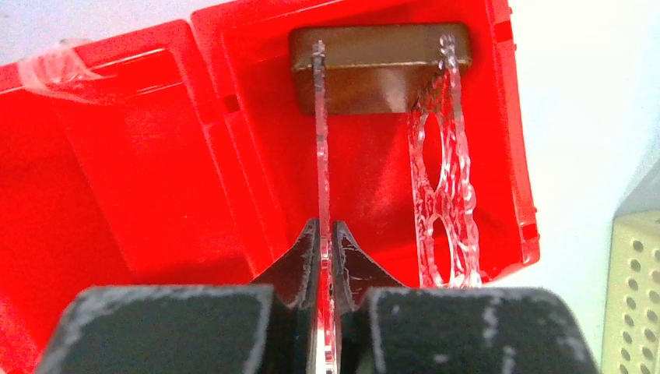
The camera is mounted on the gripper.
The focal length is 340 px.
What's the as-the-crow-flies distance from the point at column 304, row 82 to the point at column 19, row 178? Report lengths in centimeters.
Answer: It's about 14.6 cm.
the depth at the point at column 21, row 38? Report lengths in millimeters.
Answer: Roughly 190 mm.
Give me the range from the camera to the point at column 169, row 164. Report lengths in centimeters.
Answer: About 20.7 cm.
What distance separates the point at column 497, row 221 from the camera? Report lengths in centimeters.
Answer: The depth is 16.6 cm.
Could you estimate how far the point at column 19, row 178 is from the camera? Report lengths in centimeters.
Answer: That's 16.0 cm.
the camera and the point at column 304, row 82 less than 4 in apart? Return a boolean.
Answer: false
